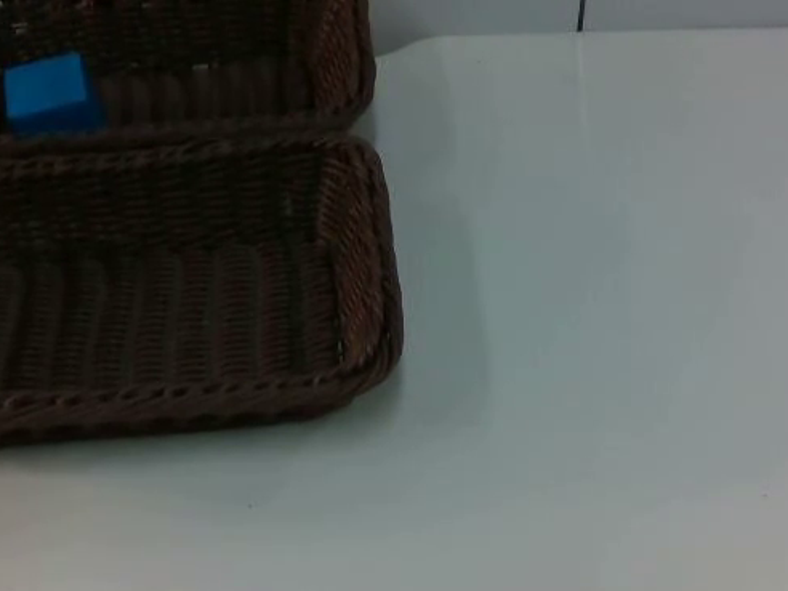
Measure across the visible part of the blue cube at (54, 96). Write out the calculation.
Actual size ≈ 5.3 cm
Endpoints: (6, 106), (93, 89)
Size in the image = √((93 - 6)² + (106 - 89)²) = 89 px
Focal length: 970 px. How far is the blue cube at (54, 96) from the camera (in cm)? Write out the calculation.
Depth = focal length · actual size / size in the image = 970 · 5.3 / 89 = 57.8 cm
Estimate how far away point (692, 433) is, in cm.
48.3
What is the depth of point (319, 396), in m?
0.45
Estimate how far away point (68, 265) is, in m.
0.58
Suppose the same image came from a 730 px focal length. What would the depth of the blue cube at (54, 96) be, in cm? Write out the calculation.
Depth = focal length · actual size / size in the image = 730 · 5.3 / 89 = 43.5 cm
